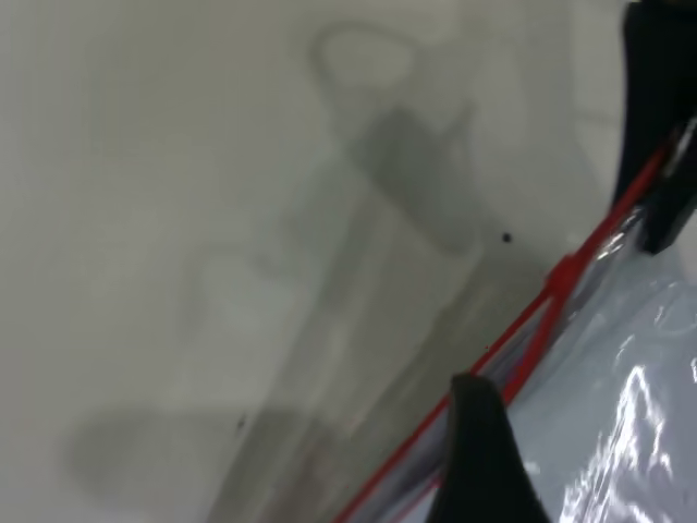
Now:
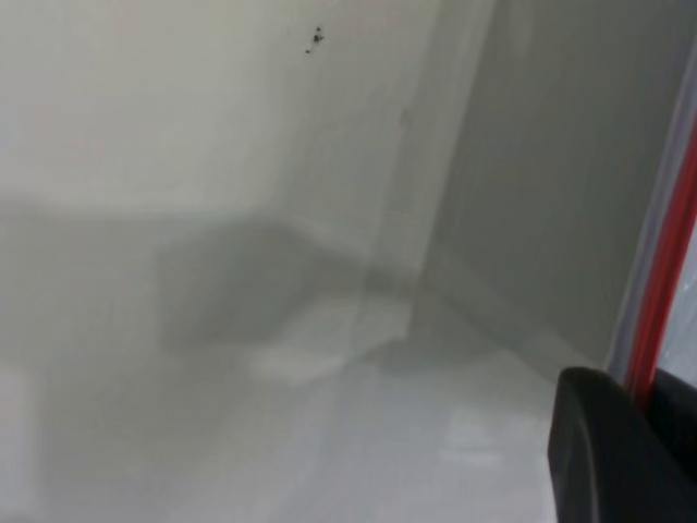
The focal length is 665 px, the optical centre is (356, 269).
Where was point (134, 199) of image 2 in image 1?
out of view
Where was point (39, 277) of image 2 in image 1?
out of view
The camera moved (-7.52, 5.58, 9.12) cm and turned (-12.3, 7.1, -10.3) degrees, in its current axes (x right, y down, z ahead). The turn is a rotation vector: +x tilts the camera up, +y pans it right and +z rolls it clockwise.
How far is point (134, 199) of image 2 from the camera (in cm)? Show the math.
Match in image 1: out of view, so can't triangulate
Depth by eye ≈ 15.7 cm
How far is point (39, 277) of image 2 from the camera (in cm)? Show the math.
Match in image 1: out of view, so can't triangulate
Depth by eye ≈ 15.1 cm
